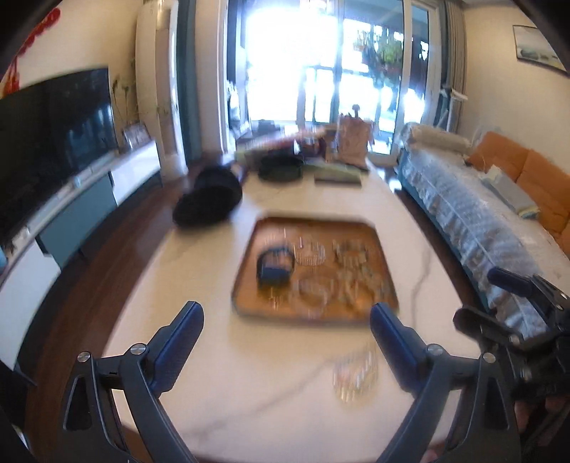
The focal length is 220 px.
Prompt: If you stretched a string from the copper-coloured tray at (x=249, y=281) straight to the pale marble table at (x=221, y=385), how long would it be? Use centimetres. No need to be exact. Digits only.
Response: 17

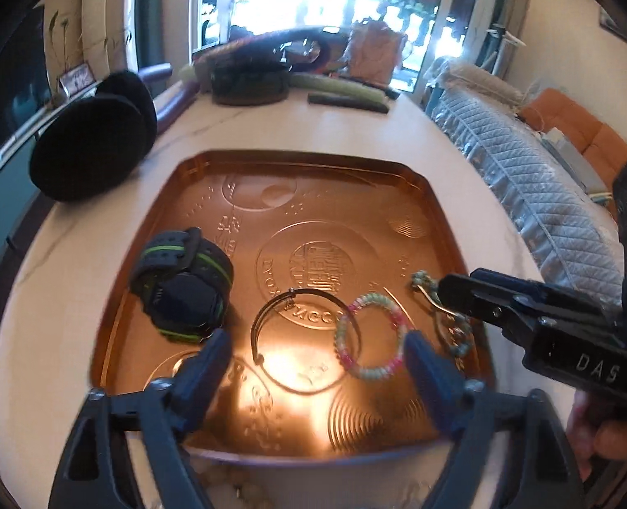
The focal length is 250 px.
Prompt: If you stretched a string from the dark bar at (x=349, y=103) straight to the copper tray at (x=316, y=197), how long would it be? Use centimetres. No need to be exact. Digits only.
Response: 28

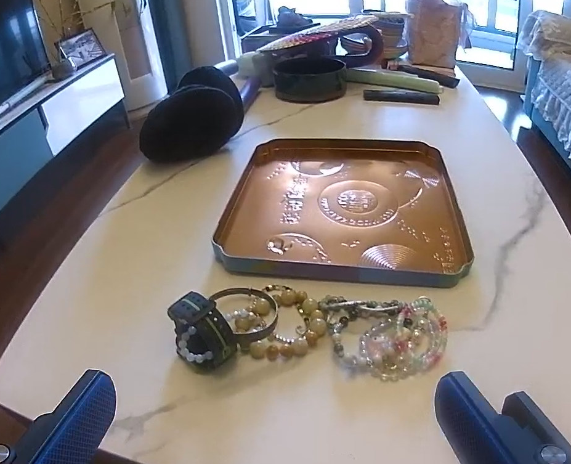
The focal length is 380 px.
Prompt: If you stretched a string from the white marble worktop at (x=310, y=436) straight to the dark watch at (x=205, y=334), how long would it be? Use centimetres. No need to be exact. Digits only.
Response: 10

